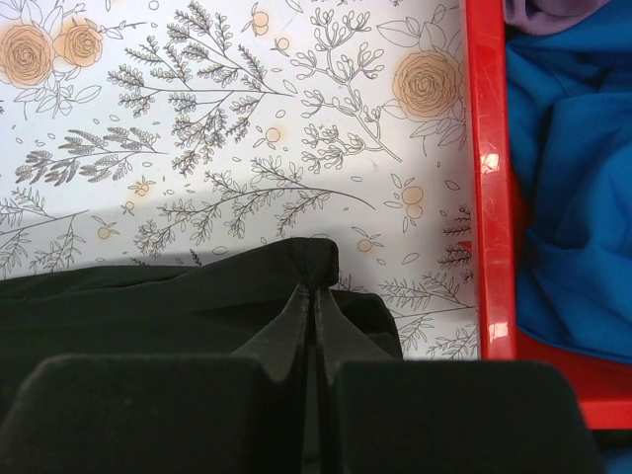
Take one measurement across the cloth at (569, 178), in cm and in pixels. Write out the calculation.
True span ≈ 15.1 cm
Endpoints: (569, 30), (569, 349)
Span in pixels = 349 − 30 = 319 px
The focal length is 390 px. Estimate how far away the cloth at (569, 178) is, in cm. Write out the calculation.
Depth = focal length × true span / span in pixels = 390 × 15.1 / 319 = 18.5 cm
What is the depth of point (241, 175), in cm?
24.8
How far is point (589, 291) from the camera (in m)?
0.153
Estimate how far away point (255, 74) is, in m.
0.239
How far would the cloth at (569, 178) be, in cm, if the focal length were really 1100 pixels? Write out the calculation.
Depth = focal length × true span / span in pixels = 1100 × 15.1 / 319 = 52.1 cm
